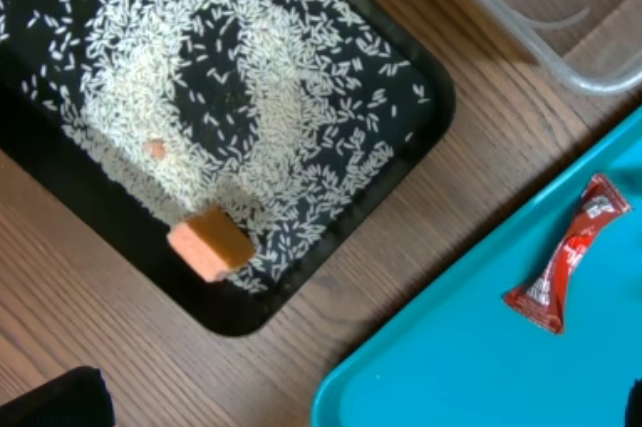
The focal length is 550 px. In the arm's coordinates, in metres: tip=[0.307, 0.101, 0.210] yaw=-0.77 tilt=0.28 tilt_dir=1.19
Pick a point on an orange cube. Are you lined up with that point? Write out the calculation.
Orange cube: pixel (208, 240)
Spot straight below the gripper: (408, 189)
Gap right in the image ≈ -0.104 m
Gap up in the image ≈ -0.025 m
Image right, in the arm's axes = (cos(yaw), sin(yaw)) = (cos(-0.77), sin(-0.77)) = (0.718, -0.696)
Image up, in the arm's axes = (-sin(yaw), cos(yaw)) = (0.696, 0.718)
Move = gap right × image right + gap up × image up = -0.104 × (0.718, -0.696) + (-0.025) × (0.696, 0.718) = (-0.092, 0.054) m
New position = tip + move = (0.307, 0.101) + (-0.092, 0.054) = (0.215, 0.155) m
Length of the move = √((-0.092)² + 0.054²) = 0.107 m
Lined up (within 0.02 m)? 0.107 ≥ 0.02, so no
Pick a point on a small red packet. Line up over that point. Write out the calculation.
Small red packet: pixel (537, 302)
Spot straight below the gripper: (408, 189)
Gap right in the image ≈ 0.071 m
Gap up in the image ≈ -0.055 m
Image right, in the arm's axes = (cos(yaw), sin(yaw)) = (cos(-0.77), sin(-0.77)) = (0.718, -0.696)
Image up, in the arm's axes = (-sin(yaw), cos(yaw)) = (0.696, 0.718)
Move = gap right × image right + gap up × image up = 0.071 × (0.718, -0.696) + (-0.055) × (0.696, 0.718) = (0.013, -0.089) m
New position = tip + move = (0.307, 0.101) + (0.013, -0.089) = (0.320, 0.012) m
Length of the move = √(0.013² + (-0.089)²) = 0.090 m
Already lined up (within 0.02 m)? 0.090 ≥ 0.02, so no
